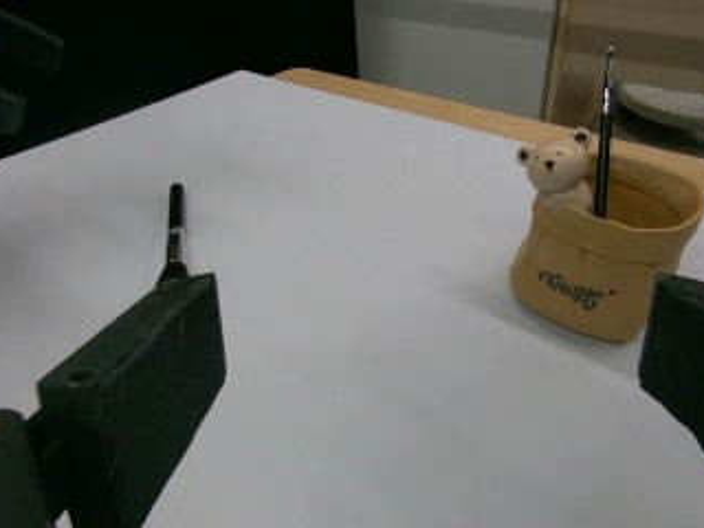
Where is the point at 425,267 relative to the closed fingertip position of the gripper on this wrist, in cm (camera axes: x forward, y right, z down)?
(20.0, 3.1, -0.6)

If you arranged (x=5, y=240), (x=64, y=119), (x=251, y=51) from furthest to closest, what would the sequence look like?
(x=251, y=51)
(x=64, y=119)
(x=5, y=240)

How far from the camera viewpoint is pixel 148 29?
49.80 inches

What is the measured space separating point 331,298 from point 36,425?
237 mm

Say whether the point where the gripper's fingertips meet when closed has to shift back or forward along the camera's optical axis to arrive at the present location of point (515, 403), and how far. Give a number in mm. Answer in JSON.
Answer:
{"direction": "forward", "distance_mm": 115}

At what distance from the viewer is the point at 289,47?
1566 mm

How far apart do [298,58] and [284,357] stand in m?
1.516

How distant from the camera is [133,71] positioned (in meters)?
1.274

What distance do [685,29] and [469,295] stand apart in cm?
125.2

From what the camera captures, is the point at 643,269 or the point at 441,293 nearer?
the point at 643,269

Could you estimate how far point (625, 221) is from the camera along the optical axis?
0.848ft

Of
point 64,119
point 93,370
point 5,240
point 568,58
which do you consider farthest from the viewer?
point 568,58

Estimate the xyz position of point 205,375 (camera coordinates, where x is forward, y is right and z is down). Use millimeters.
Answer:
(86, -26, 20)

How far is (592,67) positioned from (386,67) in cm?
72.9

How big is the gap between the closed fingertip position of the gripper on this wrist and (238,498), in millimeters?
149

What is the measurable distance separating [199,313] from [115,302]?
10.45 inches

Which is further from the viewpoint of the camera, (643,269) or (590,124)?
(590,124)

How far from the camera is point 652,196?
242mm

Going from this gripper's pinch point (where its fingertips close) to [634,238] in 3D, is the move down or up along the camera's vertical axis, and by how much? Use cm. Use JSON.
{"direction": "up", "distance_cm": 2.0}

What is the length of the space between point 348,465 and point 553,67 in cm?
143.9

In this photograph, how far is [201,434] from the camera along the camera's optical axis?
0.233 meters

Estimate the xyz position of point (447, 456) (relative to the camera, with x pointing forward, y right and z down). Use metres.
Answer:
(0.210, 0.043, 0.086)

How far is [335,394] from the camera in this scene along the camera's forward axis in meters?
0.243

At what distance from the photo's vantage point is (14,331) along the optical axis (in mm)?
306

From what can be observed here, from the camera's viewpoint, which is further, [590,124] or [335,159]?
[590,124]

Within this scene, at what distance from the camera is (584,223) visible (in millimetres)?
213

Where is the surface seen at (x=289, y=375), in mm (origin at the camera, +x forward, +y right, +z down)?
(256, -33, 59)
